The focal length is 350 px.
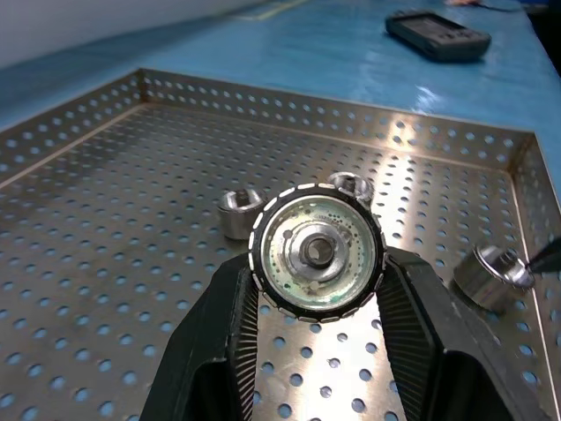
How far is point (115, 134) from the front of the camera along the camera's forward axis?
32.9 centimetres

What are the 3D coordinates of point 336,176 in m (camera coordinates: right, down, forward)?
(0.043, -0.025, 0.267)

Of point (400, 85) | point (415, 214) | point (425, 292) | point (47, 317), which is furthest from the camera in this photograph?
point (400, 85)

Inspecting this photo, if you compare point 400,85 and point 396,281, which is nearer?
point 396,281

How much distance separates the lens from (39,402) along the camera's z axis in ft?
0.501

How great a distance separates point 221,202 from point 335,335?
0.363ft

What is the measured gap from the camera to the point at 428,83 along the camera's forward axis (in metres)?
0.440

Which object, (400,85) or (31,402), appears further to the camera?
(400,85)

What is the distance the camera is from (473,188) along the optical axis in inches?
11.10

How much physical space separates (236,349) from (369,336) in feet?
0.440

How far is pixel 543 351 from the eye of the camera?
178mm

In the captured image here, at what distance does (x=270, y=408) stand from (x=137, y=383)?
0.063 metres

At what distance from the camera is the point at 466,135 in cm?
29.6

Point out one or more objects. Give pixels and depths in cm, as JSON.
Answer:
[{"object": "metal roller", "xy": [316, 252], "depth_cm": 9.1}]

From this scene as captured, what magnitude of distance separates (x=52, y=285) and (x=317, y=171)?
202 mm

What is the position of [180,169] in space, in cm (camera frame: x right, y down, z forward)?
(-8.3, -3.4, 29.1)

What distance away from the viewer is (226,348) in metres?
0.062

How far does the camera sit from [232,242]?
23.2cm
